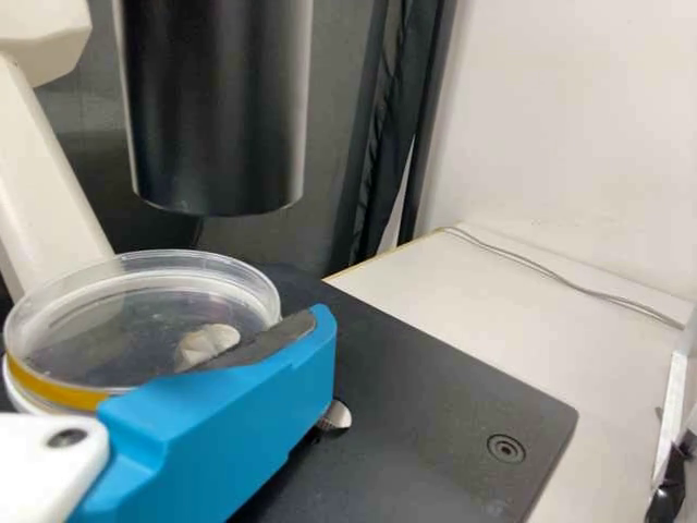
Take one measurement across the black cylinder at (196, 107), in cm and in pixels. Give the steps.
Physical span ~ 4.1 cm
Edge pixels: (126, 107), (306, 107)
Span in pixels = 306 - 126 = 180 px
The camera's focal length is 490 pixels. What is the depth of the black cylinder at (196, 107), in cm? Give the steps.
Depth = focal length * physical span / span in pixels = 490 * 4.1 / 180 = 11.2 cm
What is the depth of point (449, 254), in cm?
73.5
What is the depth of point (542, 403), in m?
0.19
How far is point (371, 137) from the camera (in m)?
0.88
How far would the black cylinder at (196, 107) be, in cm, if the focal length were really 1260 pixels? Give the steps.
Depth = focal length * physical span / span in pixels = 1260 * 4.1 / 180 = 28.7 cm
